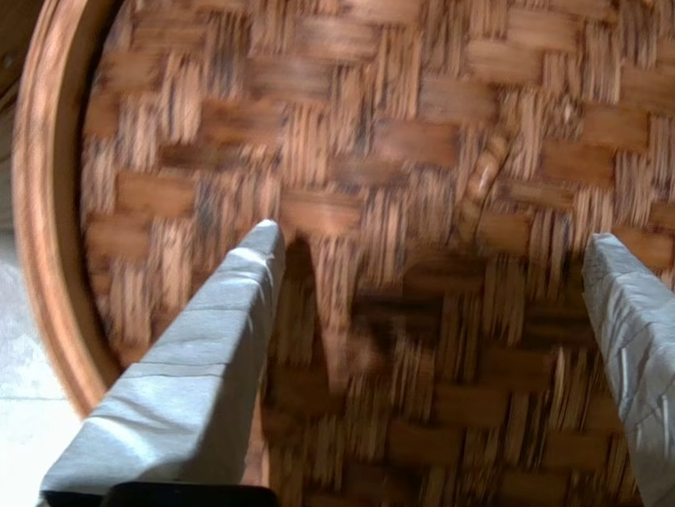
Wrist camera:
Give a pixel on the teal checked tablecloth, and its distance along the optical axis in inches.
I don't see any teal checked tablecloth in this image.

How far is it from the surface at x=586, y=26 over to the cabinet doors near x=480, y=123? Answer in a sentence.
I don't see any cabinet doors in this image.

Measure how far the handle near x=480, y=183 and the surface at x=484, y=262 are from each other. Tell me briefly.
About 1.0 inches apart.

